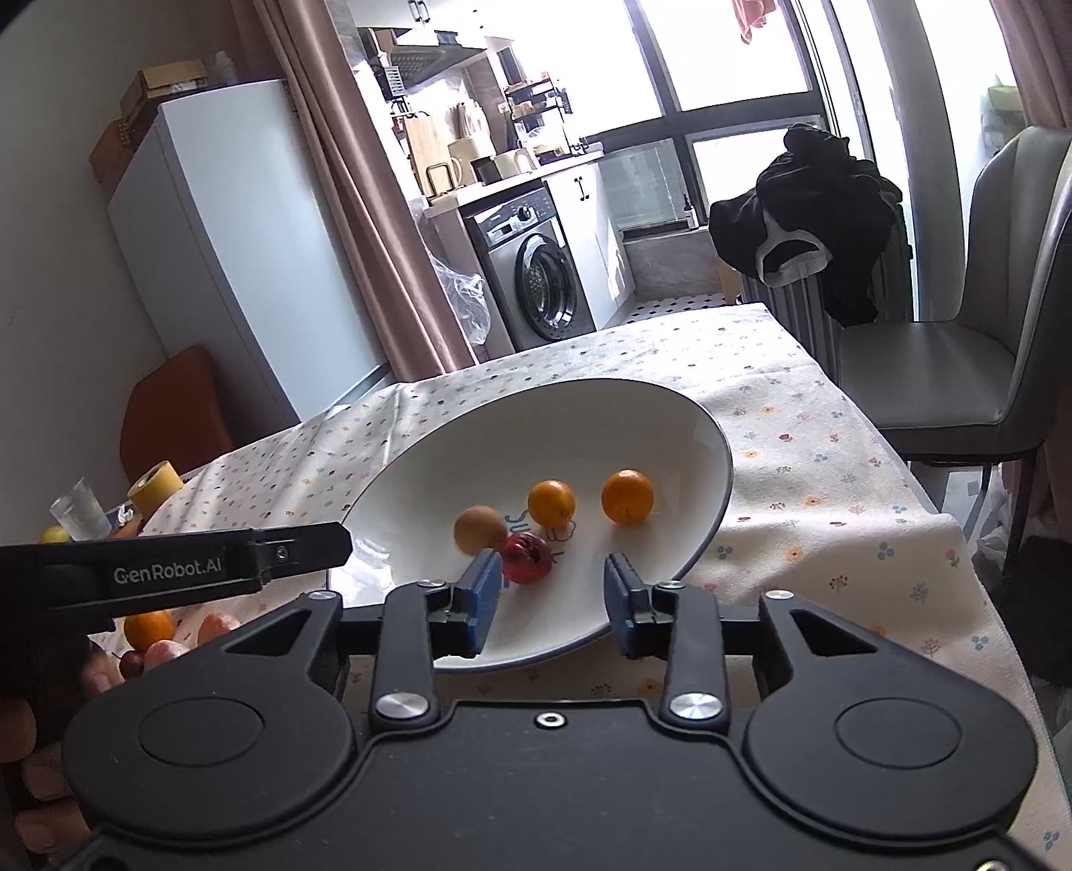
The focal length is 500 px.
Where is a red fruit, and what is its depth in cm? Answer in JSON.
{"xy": [526, 555], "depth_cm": 22.2}
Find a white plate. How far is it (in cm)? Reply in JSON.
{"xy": [575, 433], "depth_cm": 30.1}
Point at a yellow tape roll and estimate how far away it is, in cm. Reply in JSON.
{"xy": [161, 482], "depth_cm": 50.2}
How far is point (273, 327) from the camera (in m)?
0.966
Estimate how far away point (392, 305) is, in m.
1.218
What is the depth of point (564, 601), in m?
0.213
